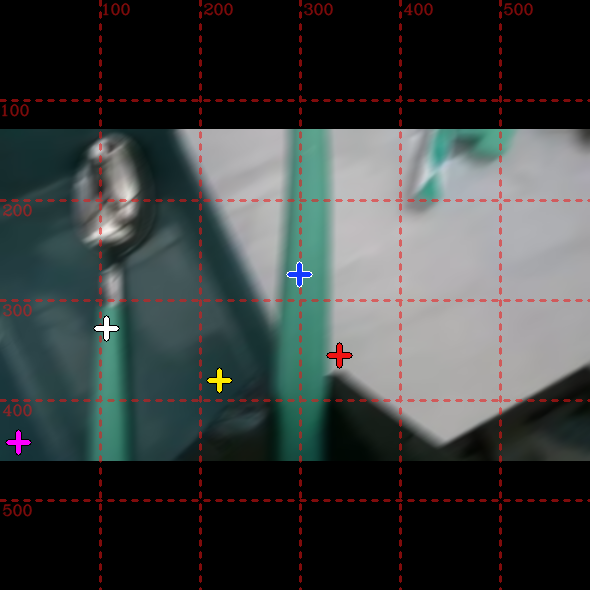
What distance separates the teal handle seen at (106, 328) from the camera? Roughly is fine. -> 8 in
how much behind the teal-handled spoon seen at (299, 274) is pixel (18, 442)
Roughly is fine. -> 4 in
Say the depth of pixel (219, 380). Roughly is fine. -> 9 in
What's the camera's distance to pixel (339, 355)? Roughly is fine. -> 10 in
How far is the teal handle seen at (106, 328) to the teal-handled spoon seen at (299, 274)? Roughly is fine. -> 6 in
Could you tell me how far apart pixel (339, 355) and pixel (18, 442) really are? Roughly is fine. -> 7 in
